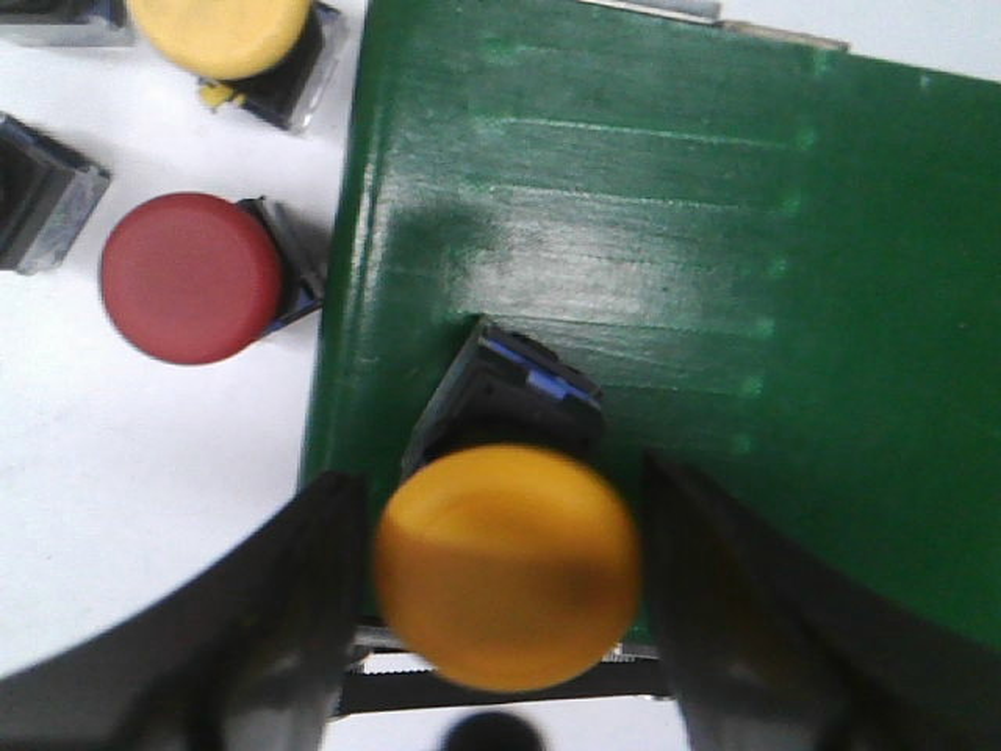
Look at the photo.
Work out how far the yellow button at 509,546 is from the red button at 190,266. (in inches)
3.9 in

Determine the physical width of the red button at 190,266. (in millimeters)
37 mm

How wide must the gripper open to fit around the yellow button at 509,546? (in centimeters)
4.0 cm

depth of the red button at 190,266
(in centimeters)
16.7 cm

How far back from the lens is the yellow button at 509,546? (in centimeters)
11.3 cm

